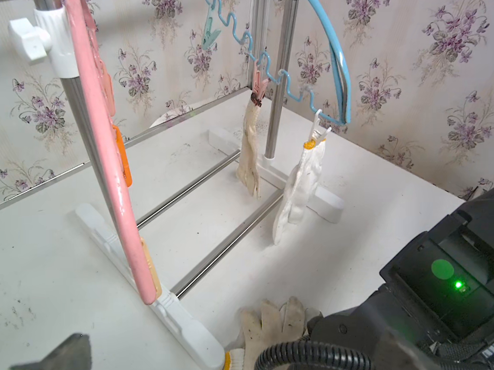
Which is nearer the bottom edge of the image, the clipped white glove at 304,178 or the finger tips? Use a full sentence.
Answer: The finger tips are nearer the bottom of the image than the clipped white glove at 304,178.
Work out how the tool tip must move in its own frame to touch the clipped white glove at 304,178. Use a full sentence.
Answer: Move 12.5 centimetres to the right, 14.2 centimetres down and 40.3 centimetres forward.
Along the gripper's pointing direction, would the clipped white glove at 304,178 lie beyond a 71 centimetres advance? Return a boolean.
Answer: False
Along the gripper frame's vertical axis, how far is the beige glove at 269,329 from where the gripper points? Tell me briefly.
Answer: Shift 30.7 centimetres down.
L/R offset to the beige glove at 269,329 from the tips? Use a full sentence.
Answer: The side-to-side move that centers the gripper on the beige glove at 269,329 is 5.5 centimetres to the right.
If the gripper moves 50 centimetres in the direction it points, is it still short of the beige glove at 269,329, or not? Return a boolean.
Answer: False
